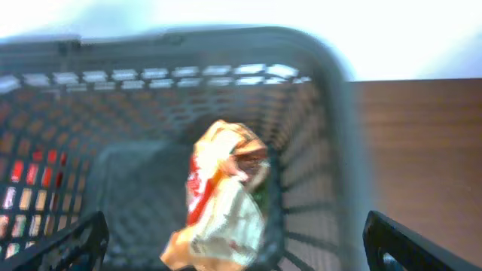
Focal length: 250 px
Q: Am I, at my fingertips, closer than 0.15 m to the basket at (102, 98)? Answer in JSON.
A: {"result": false}
